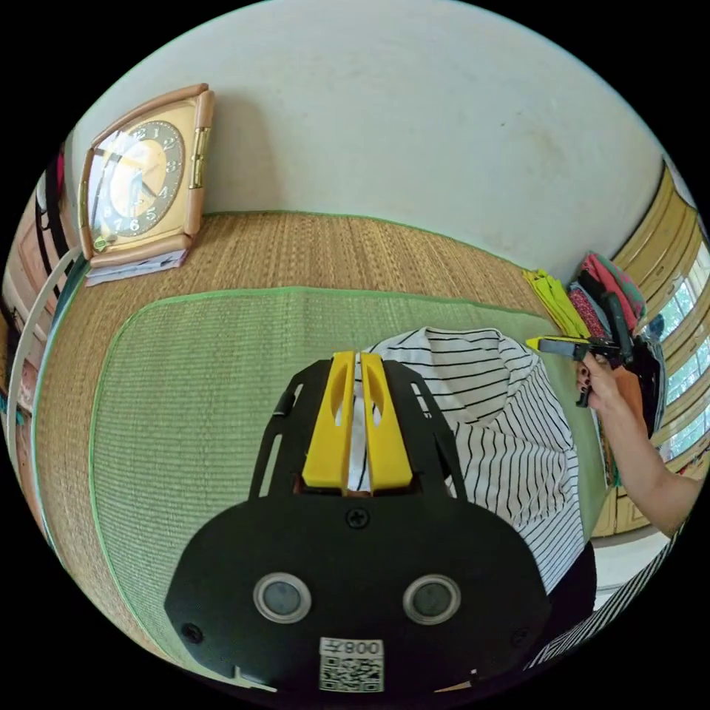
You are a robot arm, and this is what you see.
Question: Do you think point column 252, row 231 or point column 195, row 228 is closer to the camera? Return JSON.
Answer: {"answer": "point column 195, row 228"}

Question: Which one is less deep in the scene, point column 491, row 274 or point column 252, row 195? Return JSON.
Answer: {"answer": "point column 252, row 195"}

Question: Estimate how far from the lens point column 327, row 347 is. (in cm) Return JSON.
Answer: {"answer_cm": 24}

